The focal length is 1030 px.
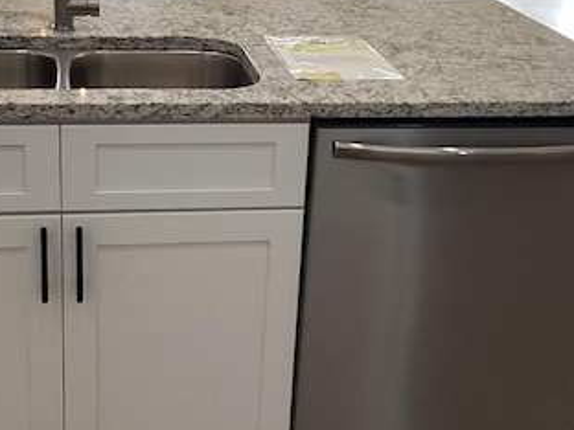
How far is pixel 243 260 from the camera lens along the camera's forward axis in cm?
189

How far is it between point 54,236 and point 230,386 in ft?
1.53

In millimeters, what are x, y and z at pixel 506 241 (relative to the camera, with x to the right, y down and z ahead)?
(409, 49, 1969)

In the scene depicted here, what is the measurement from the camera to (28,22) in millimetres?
2190

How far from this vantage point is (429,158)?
183cm

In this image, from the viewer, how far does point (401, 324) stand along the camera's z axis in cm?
200

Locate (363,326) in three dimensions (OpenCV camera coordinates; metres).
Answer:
(0.14, 0.21, 1.98)

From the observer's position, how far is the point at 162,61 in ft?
7.17

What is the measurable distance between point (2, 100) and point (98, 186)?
0.22 metres

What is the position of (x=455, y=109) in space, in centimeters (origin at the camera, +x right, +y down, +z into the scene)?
(29, -19, 183)

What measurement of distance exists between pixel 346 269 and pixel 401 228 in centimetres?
13

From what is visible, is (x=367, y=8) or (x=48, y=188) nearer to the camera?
(x=48, y=188)

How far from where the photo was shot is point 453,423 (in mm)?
2114

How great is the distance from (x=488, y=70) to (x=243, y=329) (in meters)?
0.69

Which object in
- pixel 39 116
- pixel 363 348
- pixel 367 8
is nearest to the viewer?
pixel 39 116

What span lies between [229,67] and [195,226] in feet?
1.56

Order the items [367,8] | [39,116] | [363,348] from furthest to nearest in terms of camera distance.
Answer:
[367,8], [363,348], [39,116]

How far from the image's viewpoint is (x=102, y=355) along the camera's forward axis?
1910mm

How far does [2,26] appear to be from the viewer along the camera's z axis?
2148mm

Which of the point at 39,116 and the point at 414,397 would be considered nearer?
the point at 39,116

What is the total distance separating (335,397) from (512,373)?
36 cm

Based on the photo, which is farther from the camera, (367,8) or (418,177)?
(367,8)

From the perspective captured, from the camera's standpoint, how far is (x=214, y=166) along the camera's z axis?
5.91 feet
